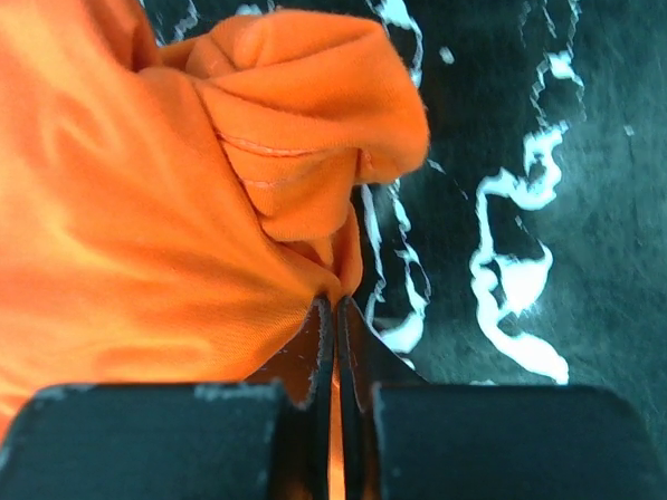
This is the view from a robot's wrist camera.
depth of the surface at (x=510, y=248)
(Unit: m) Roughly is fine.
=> 0.13
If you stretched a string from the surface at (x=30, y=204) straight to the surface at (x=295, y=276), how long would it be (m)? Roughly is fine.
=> 0.07
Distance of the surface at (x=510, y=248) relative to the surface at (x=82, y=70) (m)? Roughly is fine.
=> 0.12
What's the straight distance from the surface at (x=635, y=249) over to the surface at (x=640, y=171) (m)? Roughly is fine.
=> 0.02
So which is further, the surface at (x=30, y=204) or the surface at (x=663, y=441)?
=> surface at (x=663, y=441)
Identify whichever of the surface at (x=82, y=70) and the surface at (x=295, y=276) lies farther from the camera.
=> surface at (x=295, y=276)
